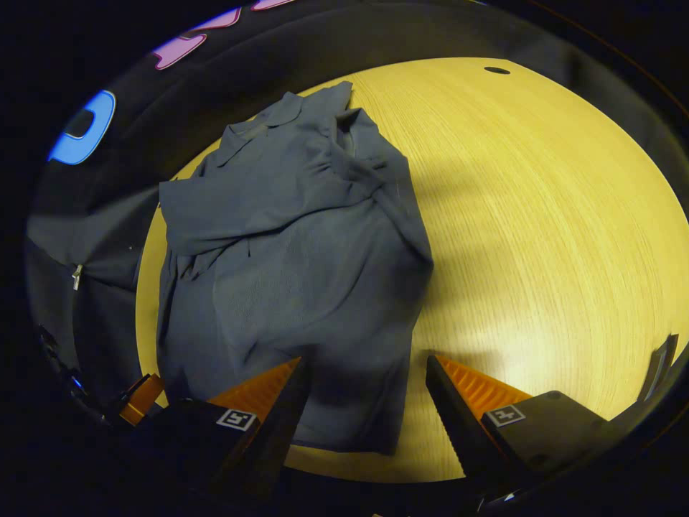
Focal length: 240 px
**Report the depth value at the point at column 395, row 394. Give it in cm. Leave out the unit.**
13.6

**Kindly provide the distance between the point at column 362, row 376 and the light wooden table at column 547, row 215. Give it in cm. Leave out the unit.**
20.6

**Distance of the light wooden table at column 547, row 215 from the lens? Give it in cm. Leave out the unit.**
13.1

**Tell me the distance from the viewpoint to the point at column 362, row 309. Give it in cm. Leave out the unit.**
16.3

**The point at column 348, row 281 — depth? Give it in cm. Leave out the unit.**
17.4

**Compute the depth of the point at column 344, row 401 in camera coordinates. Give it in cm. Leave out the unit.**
13.8

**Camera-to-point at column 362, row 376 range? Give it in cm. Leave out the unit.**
14.4

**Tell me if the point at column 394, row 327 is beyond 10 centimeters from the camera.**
Yes.

